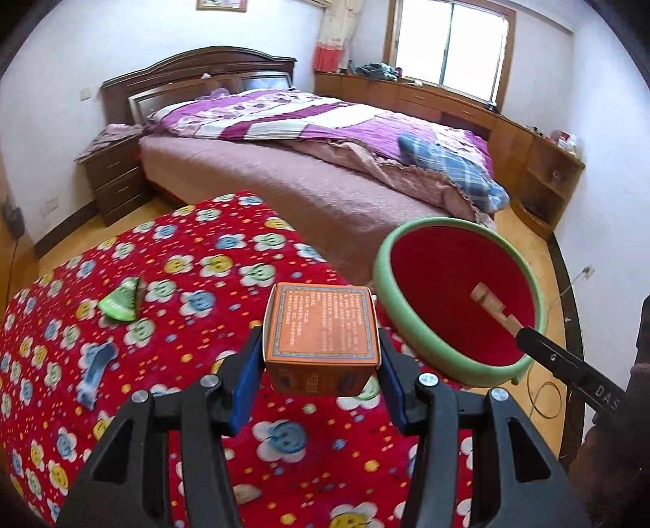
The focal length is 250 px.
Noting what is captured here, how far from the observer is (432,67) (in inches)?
85.21

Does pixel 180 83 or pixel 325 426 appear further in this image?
pixel 180 83

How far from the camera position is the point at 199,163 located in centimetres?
88.1

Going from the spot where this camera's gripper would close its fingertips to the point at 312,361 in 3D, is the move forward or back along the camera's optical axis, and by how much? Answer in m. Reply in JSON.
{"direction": "back", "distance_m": 0.037}

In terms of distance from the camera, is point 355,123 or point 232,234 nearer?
point 232,234

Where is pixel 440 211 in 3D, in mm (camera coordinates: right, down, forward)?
(308, -150, 590)

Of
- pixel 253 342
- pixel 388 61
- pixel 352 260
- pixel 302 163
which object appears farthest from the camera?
pixel 388 61

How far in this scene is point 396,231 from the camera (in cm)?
30.6

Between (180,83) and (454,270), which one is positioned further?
(180,83)

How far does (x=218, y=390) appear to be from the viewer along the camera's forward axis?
7.0 cm

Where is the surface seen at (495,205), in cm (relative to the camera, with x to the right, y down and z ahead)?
(48.1, -17.5, 55.9)

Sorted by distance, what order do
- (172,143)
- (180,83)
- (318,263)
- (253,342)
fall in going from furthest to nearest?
(180,83) → (172,143) → (318,263) → (253,342)

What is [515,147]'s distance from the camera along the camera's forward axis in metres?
1.67

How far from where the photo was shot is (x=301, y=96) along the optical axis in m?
1.94

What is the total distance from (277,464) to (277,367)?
10.7 cm

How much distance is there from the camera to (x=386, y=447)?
0.482 feet

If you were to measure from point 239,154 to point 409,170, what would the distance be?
623 millimetres

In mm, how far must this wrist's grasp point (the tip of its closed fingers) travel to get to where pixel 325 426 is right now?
88

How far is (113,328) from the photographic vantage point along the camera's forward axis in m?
0.20

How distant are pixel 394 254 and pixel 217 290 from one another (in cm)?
21.5

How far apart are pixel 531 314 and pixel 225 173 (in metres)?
0.94

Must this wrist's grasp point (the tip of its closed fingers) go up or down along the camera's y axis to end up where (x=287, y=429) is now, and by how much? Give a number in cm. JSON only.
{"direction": "down", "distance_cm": 8.4}

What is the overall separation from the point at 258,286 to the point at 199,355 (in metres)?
0.10

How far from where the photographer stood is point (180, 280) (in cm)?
25.4

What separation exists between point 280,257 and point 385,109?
2.94 meters

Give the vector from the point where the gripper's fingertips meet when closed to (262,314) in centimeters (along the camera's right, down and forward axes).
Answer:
(-5.7, 0.9, 10.0)

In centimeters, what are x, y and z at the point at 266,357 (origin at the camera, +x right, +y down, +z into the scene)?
(-2.2, 3.6, 9.4)
